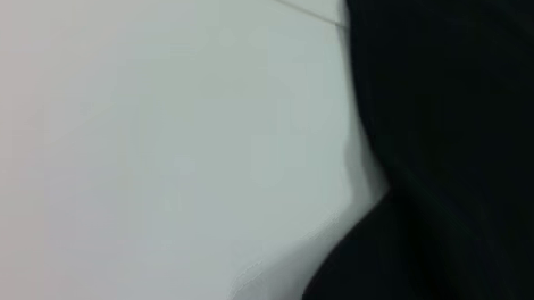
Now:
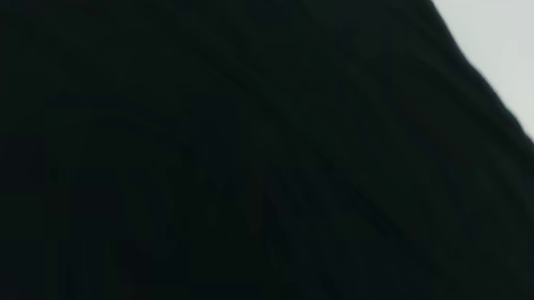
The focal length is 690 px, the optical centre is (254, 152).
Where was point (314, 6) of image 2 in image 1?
out of view
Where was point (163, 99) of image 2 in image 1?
out of view
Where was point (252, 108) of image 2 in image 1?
out of view
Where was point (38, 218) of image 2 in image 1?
out of view
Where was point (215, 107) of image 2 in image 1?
out of view
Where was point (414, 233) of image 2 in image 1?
out of view
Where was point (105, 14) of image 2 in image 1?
out of view
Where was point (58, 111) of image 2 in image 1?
out of view
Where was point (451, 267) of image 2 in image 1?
out of view
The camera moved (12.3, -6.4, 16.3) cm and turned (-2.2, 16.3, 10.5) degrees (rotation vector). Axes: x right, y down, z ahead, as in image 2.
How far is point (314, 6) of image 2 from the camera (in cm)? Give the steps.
Same point in image 1: out of view, so can't triangulate
Estimated depth ≈ 53.5 cm
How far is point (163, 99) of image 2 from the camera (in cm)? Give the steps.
Same point in image 1: out of view, so can't triangulate
Estimated depth ≈ 35.7 cm
